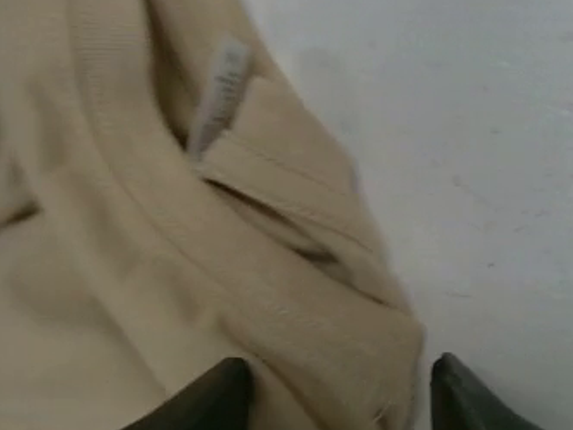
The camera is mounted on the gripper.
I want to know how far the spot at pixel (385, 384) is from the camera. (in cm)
The spot at pixel (385, 384) sits about 16.1 cm away.

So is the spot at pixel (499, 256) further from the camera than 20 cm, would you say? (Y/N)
N

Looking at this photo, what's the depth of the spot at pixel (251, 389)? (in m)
It's 0.157 m away.

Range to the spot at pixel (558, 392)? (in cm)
Depth: 14.9 cm.

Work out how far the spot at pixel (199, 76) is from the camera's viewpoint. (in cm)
I'd estimate 18.9 cm.

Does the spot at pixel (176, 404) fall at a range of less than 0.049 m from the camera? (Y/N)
N

